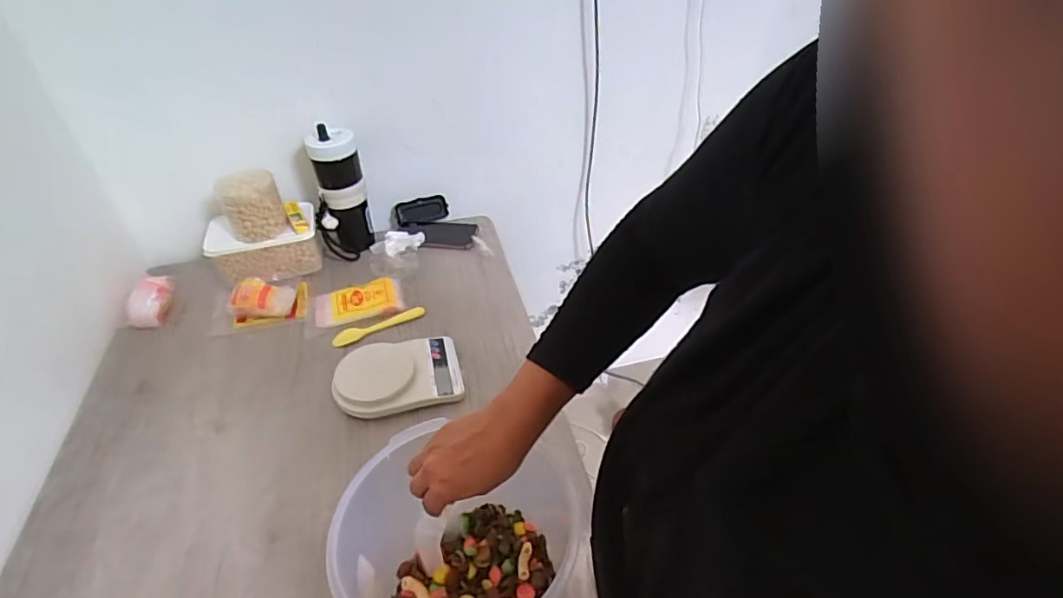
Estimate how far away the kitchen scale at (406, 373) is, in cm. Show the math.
Edge pixels: (331, 390), (459, 363)
Real size parallel to the image plane ≈ 20.0 cm
Size in pixels = √((459 − 331)² + (390 − 363)²) = 131 px
Focal length ≈ 550 px
Distance from the camera = focal length × real size / size in pixels = 550 × 20.0 / 131 = 84.0 cm
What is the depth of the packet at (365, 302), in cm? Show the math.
Edge pixels: (315, 314), (401, 290)
Real size parallel to the image plane ≈ 15.8 cm
Size in pixels = √((401 − 315)² + (314 − 290)²) = 89 px
Distance from the camera = focal length × real size / size in pixels = 550 × 15.8 / 89 = 97.6 cm
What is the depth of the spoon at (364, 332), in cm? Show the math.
Edge pixels: (332, 343), (423, 307)
Real size parallel to the image plane ≈ 16.8 cm
Size in pixels = √((423 − 332)² + (343 − 307)²) = 98 px
Distance from the camera = focal length × real size / size in pixels = 550 × 16.8 / 98 = 94.3 cm
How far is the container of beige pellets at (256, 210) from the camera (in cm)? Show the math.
Edge pixels: (238, 171), (263, 241)
Real size parallel to the image plane ≈ 13.2 cm
Size in pixels = √((263 − 238)² + (241 − 171)²) = 74 px
Distance from the camera = focal length × real size / size in pixels = 550 × 13.2 / 74 = 98.1 cm
